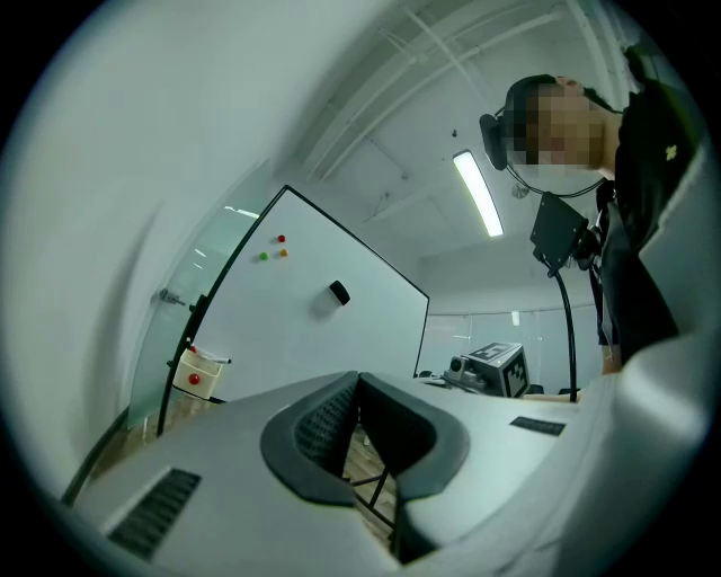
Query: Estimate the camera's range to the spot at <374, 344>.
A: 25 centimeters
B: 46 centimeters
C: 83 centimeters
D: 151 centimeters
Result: C
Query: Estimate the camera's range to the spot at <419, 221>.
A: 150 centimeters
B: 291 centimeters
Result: B
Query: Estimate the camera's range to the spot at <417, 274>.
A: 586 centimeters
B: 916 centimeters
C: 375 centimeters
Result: C
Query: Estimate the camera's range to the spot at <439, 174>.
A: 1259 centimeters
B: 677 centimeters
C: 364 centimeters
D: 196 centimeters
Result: D
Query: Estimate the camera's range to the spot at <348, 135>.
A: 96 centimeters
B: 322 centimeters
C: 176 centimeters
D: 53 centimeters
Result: C
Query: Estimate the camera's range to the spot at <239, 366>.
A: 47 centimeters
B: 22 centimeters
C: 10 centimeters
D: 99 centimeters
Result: A
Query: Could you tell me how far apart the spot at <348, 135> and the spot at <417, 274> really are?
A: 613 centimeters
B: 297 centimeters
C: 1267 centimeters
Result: B
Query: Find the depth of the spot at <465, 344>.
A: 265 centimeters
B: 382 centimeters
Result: A
